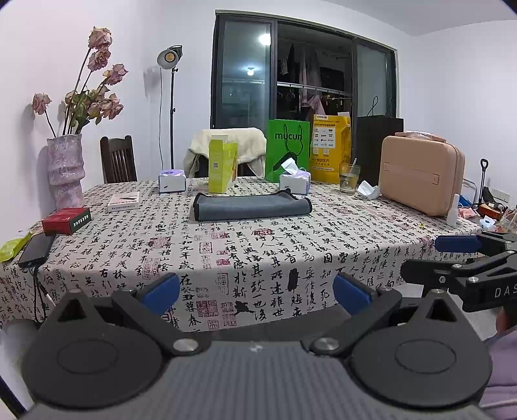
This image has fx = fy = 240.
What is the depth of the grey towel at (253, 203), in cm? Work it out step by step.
Physical span ≈ 29.1 cm
Endpoints: (193, 207), (310, 201)
Apparent span = sqrt((310 - 193)^2 + (207 - 201)^2) = 117 px
Depth = focal length * physical span / apparent span = 240 * 29.1 / 117 = 59.7 cm
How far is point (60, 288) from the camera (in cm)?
31.3
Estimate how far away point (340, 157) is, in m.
1.00
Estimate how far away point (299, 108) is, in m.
3.40
